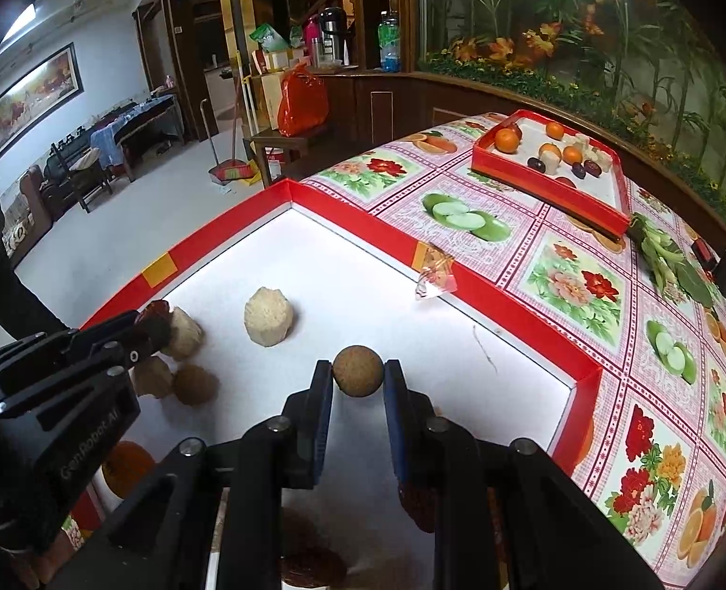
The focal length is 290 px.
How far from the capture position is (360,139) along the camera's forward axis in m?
1.284

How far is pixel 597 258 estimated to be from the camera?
21.0cm

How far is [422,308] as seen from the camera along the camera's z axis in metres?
0.173

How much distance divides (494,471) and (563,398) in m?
0.105

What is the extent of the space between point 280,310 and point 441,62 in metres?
1.345

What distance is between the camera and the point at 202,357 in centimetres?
14.9

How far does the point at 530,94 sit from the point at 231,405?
50.82 inches

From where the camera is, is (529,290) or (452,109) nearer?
(529,290)

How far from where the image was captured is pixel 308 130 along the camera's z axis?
1183 millimetres

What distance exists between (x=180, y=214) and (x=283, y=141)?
1.036 m

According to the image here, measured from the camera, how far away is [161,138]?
270.5 cm

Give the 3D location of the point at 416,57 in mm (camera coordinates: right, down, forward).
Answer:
(248, -1064, 970)

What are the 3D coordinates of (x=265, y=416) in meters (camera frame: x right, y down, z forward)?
(-0.048, 0.060, 0.130)

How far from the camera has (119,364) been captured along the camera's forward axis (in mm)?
83

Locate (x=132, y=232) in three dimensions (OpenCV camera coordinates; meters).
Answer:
(-1.683, -0.462, 1.603)

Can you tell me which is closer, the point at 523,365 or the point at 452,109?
the point at 523,365

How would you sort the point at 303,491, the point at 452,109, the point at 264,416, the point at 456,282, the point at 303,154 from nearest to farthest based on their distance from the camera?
the point at 303,491 < the point at 264,416 < the point at 456,282 < the point at 452,109 < the point at 303,154

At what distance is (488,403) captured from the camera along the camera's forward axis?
135 millimetres

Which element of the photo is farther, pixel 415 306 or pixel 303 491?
pixel 415 306

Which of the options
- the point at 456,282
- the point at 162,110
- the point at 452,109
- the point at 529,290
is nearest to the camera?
the point at 456,282

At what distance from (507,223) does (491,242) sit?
1.52 inches

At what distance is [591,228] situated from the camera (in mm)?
238

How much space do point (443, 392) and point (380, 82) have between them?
1.352 m
